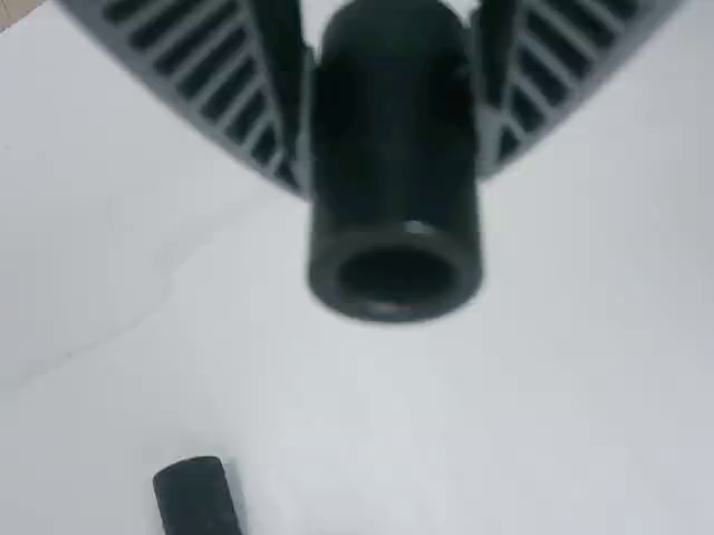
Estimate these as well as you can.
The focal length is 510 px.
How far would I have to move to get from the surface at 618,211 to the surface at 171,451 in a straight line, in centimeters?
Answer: 28.0
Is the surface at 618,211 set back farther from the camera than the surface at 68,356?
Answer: yep
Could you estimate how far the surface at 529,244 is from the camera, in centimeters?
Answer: 28.6
